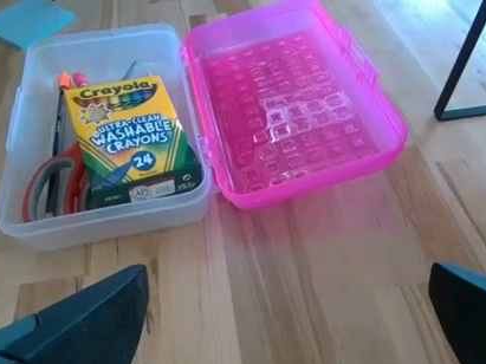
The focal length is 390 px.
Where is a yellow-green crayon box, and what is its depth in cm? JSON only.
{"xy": [141, 160], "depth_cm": 25.1}
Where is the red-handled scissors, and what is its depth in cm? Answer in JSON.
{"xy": [73, 187], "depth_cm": 26.7}
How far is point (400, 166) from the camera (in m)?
0.305
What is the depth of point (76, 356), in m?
0.072
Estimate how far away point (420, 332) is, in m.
0.226
